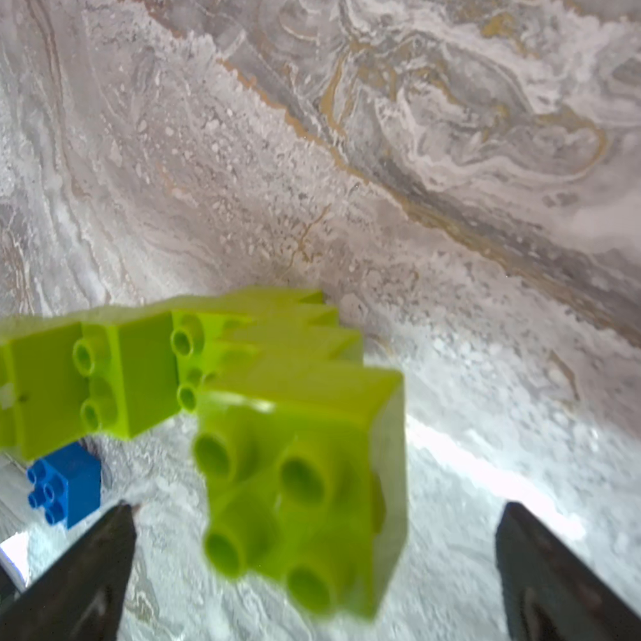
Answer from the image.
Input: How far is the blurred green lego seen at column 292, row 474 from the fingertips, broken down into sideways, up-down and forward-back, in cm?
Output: left 0.3 centimetres, then up 3.7 centimetres, then back 1.9 centimetres
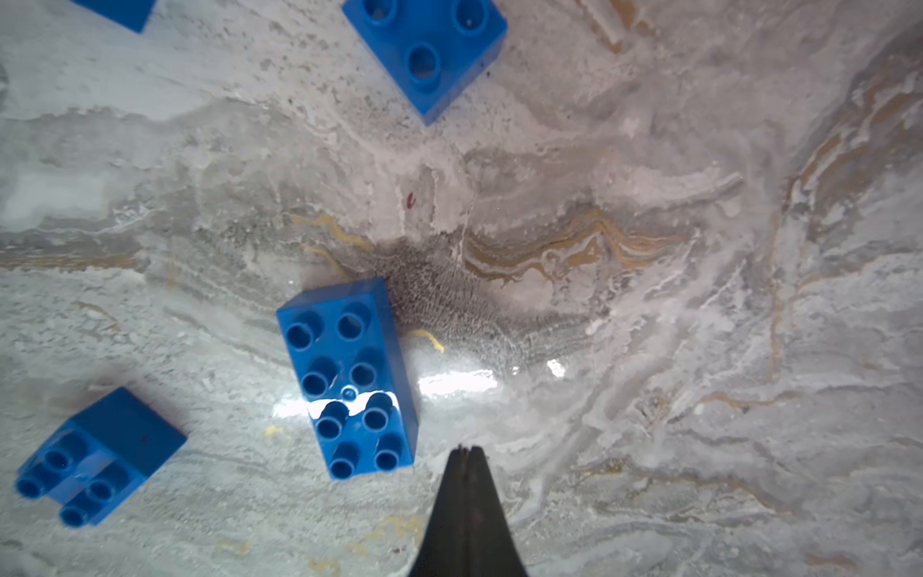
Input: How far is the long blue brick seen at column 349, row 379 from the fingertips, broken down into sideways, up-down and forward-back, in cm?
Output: left 3.8 centimetres, then up 1.3 centimetres, then forward 2.0 centimetres
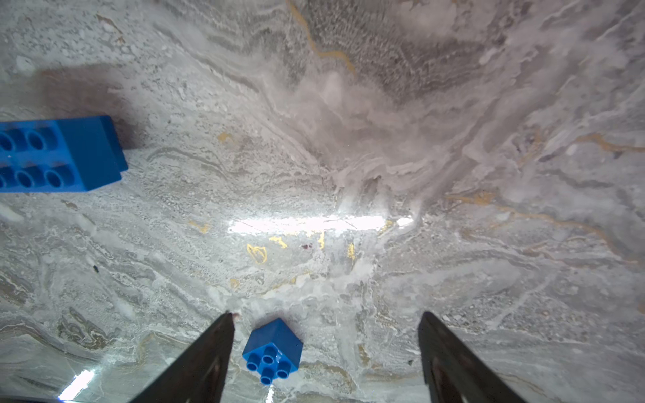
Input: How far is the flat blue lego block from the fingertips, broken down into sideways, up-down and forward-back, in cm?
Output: left 11.9 centimetres, then up 5.9 centimetres, then forward 3.6 centimetres
